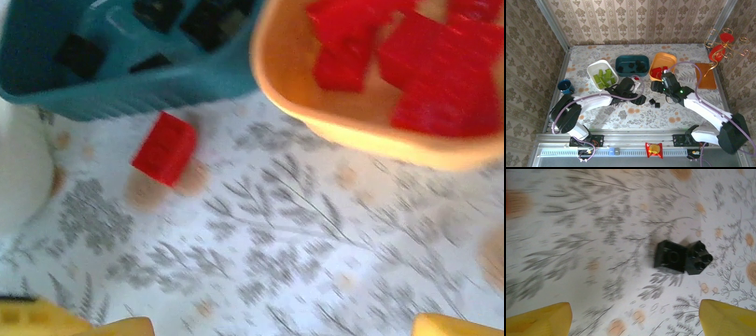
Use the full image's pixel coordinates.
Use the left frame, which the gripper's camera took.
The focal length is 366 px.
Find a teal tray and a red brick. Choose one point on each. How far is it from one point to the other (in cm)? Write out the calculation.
Teal tray: pixel (119, 94), depth ≈ 25.7 cm
Red brick: pixel (165, 148), depth ≈ 26.8 cm
Offset across the image ≈ 4.8 cm
Depth offset = 26.8 - 25.7 = 1.1 cm
Distance = sqrt(offset across the image^2 + depth offset^2) = sqrt(4.8^2 + 1.1^2) = 4.9 cm
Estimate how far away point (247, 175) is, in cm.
26.4
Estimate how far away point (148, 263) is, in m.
0.274
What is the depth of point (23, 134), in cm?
30.0
